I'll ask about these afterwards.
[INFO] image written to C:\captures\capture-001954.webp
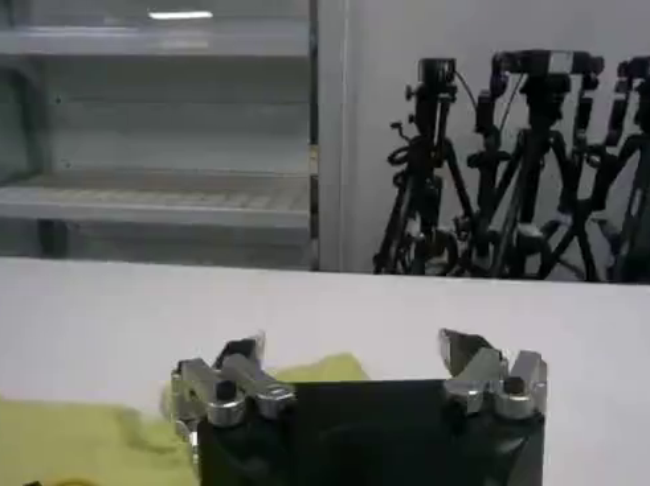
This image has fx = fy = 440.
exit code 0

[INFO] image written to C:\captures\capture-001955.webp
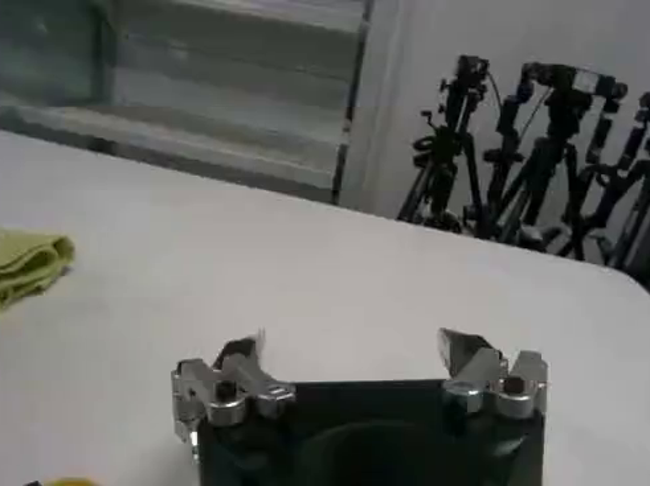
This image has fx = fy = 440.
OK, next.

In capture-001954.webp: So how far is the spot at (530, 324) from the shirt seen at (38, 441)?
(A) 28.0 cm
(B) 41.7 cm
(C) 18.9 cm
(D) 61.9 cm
(B) 41.7 cm
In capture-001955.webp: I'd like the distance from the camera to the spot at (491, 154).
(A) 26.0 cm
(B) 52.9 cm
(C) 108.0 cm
(C) 108.0 cm
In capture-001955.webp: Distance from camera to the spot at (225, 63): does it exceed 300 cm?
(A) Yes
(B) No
(B) No
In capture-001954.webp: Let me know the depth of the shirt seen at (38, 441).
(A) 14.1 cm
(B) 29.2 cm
(B) 29.2 cm
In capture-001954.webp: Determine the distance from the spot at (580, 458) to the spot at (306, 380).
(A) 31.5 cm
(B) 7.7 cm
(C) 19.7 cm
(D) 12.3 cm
(C) 19.7 cm
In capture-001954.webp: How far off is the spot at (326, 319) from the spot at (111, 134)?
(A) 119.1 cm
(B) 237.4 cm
(A) 119.1 cm
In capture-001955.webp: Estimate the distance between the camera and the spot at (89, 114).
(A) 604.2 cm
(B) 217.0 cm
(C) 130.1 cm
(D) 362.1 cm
(C) 130.1 cm
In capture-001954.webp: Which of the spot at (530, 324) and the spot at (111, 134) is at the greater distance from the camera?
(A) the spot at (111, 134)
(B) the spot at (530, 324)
(A) the spot at (111, 134)
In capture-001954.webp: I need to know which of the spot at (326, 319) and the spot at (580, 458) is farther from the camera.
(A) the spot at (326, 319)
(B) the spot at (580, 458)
(A) the spot at (326, 319)
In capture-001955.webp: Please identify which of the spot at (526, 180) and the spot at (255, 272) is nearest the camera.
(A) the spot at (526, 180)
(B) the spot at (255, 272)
(B) the spot at (255, 272)
